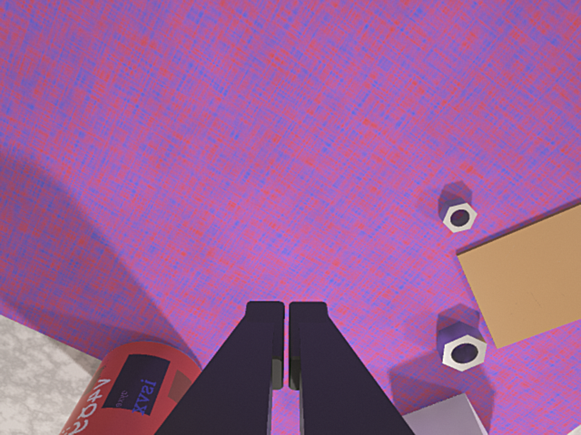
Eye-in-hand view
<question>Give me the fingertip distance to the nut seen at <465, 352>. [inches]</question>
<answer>8.3</answer>
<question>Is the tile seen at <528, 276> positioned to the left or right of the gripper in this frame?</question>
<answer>right</answer>
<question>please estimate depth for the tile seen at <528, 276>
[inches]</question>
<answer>10.0</answer>
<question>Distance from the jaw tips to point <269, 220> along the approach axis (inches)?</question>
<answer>5.2</answer>
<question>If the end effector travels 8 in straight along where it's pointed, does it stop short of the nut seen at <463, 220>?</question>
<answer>no</answer>
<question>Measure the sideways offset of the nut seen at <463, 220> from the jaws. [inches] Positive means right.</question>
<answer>+3.9</answer>
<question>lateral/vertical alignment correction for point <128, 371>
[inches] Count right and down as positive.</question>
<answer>-3.8, +4.7</answer>
